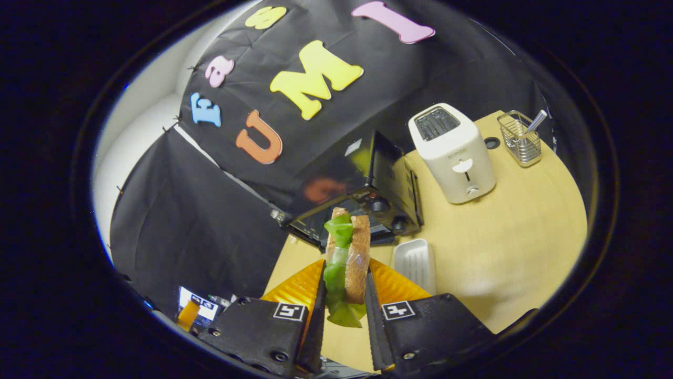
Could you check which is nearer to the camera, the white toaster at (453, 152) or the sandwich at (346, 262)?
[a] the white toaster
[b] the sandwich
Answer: b
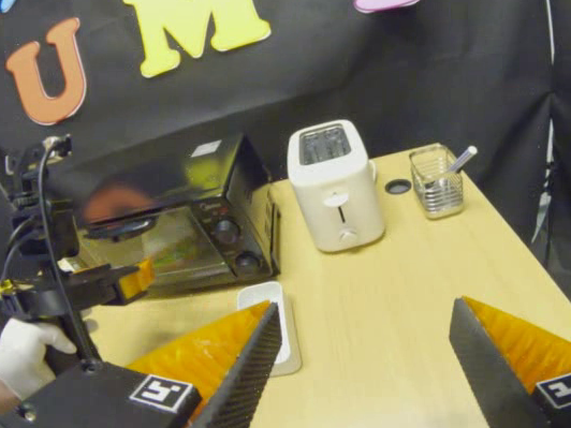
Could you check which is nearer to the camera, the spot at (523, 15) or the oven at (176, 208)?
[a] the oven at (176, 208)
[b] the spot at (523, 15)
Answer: a
